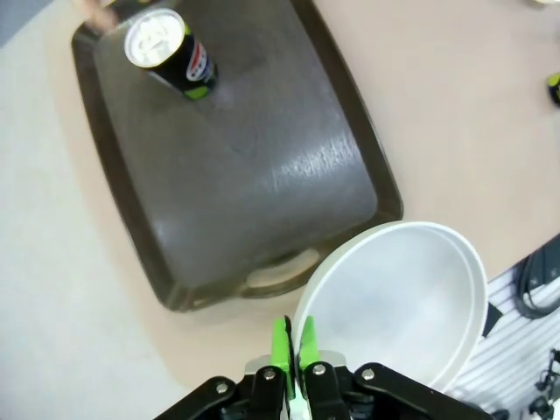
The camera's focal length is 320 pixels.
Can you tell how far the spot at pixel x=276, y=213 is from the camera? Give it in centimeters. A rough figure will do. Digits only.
34
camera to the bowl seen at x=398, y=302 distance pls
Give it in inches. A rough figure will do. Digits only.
6
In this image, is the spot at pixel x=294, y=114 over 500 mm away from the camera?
no
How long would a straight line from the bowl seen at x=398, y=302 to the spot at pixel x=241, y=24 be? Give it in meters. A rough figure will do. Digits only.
0.31
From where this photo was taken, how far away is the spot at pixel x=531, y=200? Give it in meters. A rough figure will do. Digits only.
0.37
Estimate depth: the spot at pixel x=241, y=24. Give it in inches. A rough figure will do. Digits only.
12
